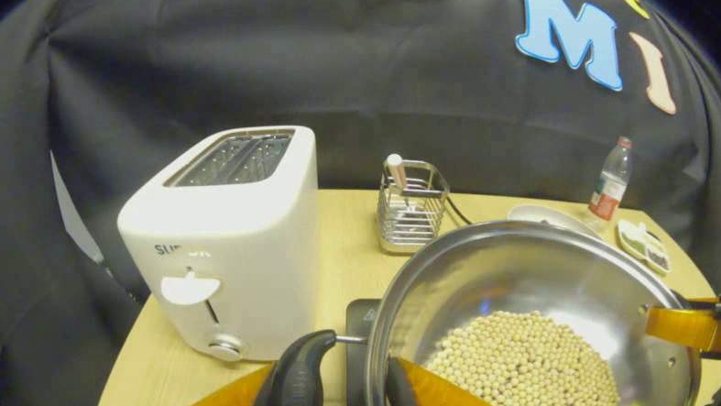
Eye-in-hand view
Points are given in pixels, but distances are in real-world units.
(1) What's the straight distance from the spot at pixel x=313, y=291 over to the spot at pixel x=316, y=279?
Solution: Roughly 2.3 centimeters
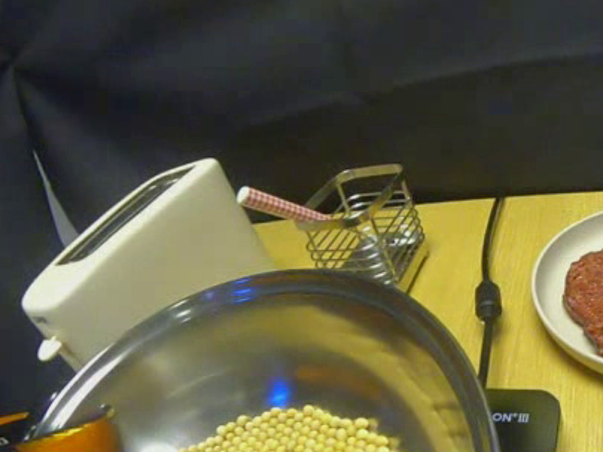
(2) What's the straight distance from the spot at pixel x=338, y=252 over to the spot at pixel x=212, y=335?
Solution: Roughly 18.3 centimeters
